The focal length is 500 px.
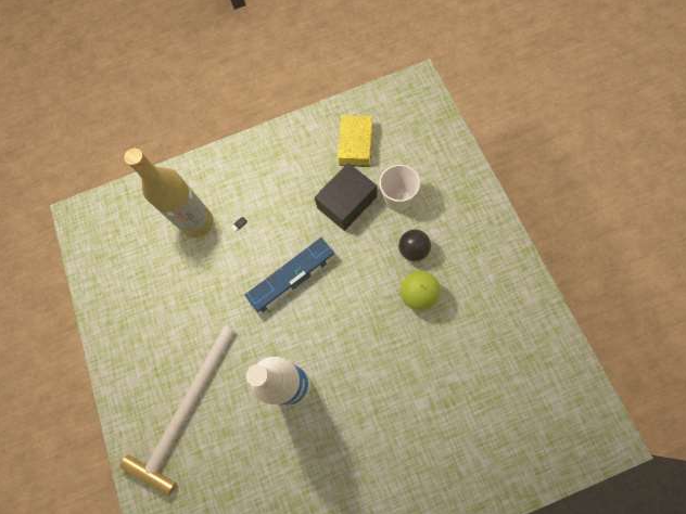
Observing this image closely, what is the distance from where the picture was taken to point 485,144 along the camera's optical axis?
72.39 inches

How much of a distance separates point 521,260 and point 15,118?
203.7 centimetres

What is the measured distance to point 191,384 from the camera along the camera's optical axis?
984 millimetres

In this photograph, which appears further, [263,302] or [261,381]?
[263,302]

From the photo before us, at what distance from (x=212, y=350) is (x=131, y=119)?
4.429ft

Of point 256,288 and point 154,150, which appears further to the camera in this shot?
point 154,150

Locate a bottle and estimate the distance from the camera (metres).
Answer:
(172,195), 0.915 metres

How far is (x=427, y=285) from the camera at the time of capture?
37.67 inches

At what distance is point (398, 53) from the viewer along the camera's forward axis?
198.2cm

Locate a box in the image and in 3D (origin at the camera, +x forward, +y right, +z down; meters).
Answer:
[290, 275], at (1.018, -0.107, 0.039)

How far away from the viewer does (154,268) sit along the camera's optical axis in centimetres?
108.3

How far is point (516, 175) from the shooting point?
179.5cm

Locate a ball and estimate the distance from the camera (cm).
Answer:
(415, 245), 99.0 cm

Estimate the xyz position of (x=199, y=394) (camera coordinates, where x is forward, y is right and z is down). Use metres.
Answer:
(0.981, -0.283, 0.271)

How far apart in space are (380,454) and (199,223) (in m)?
0.59

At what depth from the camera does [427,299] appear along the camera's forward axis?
955 mm

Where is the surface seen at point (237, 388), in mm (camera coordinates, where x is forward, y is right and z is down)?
(995, -211, 264)

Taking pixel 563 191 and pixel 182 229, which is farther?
pixel 563 191

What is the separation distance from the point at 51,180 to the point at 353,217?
144.5 cm

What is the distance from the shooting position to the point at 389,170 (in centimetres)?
103.0
